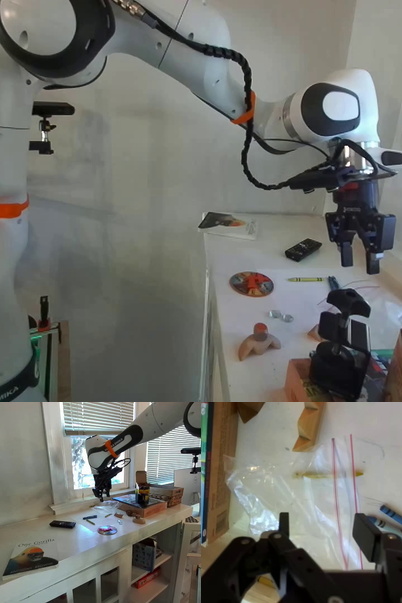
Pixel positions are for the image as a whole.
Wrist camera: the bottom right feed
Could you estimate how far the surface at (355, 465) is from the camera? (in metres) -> 0.246 metres
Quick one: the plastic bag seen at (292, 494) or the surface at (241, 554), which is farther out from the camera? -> the plastic bag seen at (292, 494)
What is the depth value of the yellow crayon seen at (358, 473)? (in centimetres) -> 24.9 centimetres
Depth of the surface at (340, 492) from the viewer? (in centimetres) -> 26.2 centimetres
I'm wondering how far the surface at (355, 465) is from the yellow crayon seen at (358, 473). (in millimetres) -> 11 millimetres
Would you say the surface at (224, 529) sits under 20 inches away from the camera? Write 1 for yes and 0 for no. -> 1
